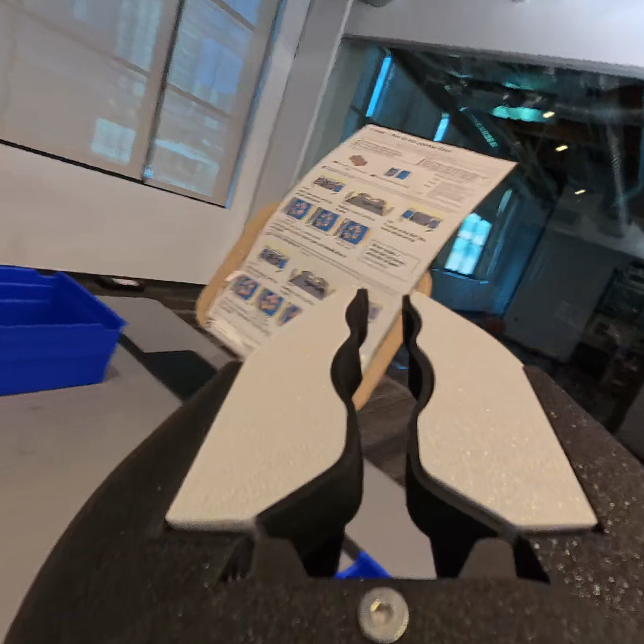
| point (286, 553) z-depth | 5.9 centimetres |
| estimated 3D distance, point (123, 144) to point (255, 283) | 295.9 centimetres |
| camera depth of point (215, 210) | 369.7 centimetres |
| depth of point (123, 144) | 308.1 centimetres |
